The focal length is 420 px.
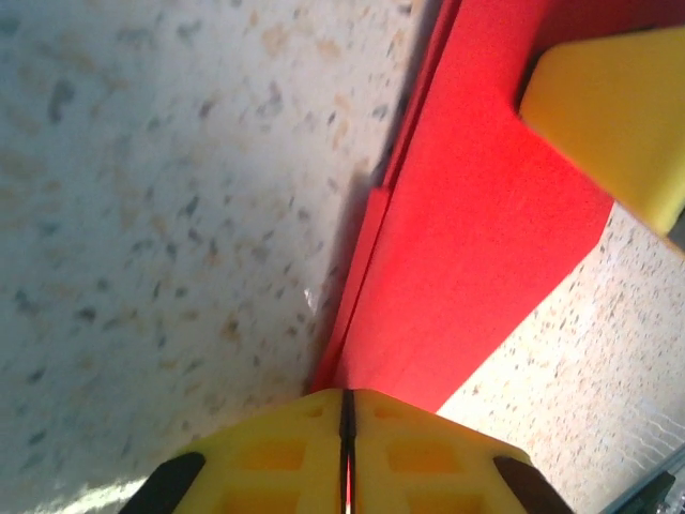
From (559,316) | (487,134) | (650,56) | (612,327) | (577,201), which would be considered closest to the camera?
(650,56)

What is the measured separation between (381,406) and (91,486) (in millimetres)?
53

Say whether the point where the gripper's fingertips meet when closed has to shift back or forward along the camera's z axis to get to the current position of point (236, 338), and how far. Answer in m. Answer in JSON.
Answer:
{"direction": "back", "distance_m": 0.017}

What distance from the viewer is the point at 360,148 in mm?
76

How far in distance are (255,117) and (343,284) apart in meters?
0.038

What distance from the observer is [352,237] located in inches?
3.25

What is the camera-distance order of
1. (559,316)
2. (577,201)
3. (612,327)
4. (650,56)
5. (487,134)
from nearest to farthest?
1. (650,56)
2. (487,134)
3. (577,201)
4. (559,316)
5. (612,327)

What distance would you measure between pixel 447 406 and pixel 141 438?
0.293 ft

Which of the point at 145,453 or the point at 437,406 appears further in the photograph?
the point at 437,406

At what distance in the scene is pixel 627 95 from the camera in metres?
0.073

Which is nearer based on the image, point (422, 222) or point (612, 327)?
point (422, 222)

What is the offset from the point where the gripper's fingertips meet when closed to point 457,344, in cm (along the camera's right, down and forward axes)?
(3.1, -0.9, 2.4)

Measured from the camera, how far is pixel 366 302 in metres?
0.090

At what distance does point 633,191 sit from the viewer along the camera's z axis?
0.241 ft

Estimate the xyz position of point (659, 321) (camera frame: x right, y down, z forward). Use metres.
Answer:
(0.169, 0.035, 0.220)

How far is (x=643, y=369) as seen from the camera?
0.781 ft

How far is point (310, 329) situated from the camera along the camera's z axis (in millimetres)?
86

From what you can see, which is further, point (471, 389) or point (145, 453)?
point (471, 389)

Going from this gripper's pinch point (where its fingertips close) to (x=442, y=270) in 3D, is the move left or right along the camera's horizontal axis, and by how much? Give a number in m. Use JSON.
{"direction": "right", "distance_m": 0.023}

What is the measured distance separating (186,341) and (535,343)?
0.122 m

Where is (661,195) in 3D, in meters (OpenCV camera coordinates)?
(0.054, -0.010, 0.070)

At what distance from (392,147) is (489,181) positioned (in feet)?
0.103

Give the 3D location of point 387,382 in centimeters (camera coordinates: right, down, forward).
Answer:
(1.2, 3.2, 10.5)

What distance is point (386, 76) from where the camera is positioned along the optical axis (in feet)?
0.240

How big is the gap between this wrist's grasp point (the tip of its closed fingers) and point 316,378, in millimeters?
10

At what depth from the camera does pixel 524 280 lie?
12.4 centimetres

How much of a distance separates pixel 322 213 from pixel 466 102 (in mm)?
38
